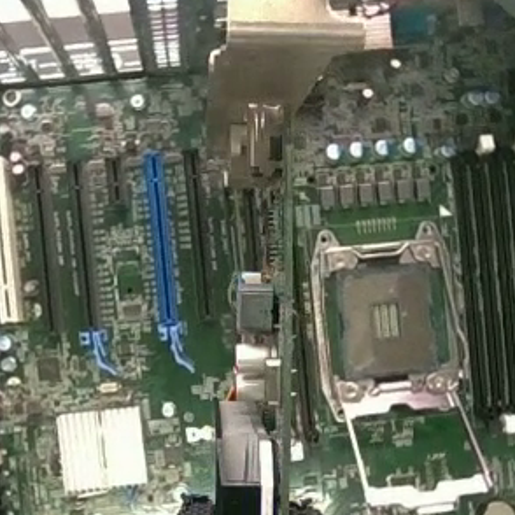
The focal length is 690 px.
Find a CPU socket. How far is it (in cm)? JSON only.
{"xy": [389, 337], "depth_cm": 37.1}
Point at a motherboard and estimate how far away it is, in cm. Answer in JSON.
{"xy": [105, 258], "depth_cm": 36.8}
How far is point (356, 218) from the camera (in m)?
0.371
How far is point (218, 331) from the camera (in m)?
0.369
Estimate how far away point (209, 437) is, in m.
0.370
